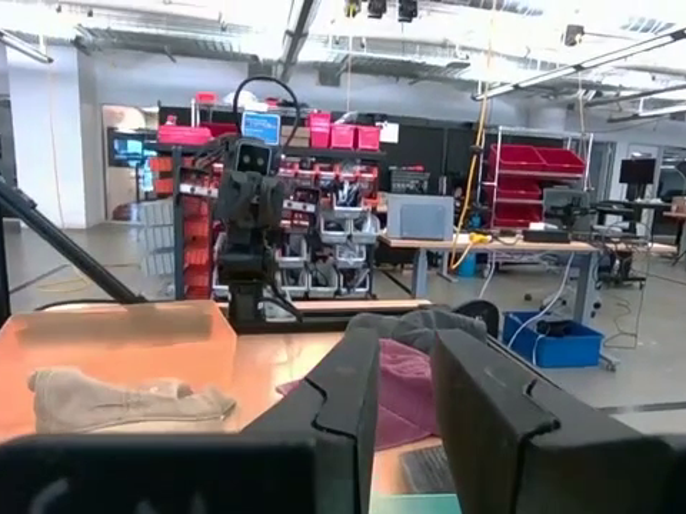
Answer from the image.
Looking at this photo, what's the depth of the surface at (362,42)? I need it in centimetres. roughly 456.1 centimetres
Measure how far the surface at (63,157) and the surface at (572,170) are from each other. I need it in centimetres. roughly 479.1 centimetres
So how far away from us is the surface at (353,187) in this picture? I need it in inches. roughly 92.9 inches
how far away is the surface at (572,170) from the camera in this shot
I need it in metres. roughly 3.805 metres
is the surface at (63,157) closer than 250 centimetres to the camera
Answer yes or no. no
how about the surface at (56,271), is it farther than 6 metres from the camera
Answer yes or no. no
